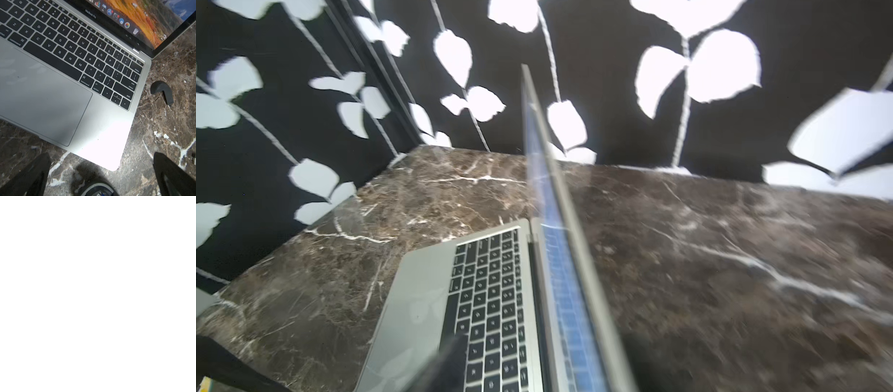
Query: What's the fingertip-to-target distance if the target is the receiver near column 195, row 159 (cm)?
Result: Roughly 24.4 cm
